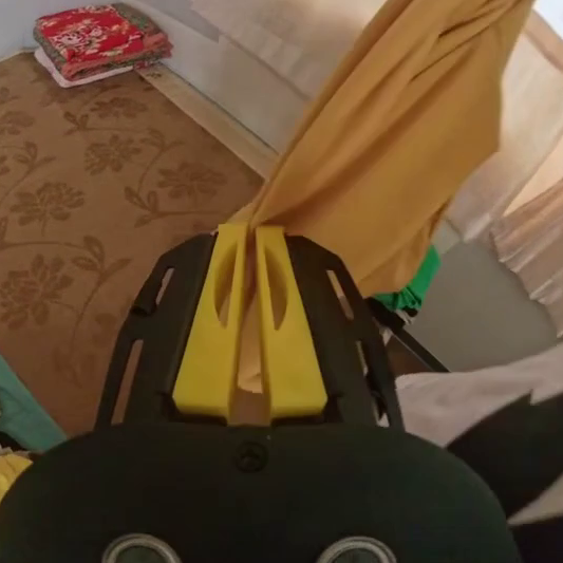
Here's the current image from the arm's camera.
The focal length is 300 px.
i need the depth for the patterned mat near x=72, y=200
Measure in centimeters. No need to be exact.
Approximately 86 cm.
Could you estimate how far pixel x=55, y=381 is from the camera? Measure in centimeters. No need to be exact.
Approximately 66 cm.
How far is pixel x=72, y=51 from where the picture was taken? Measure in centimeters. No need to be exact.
Maybe 87 cm.
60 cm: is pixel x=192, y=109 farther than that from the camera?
yes
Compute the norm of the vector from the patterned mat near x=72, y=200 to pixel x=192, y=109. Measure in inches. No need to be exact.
The distance is about 30 in.
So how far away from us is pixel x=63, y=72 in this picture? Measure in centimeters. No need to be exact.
I'd say 88 cm.
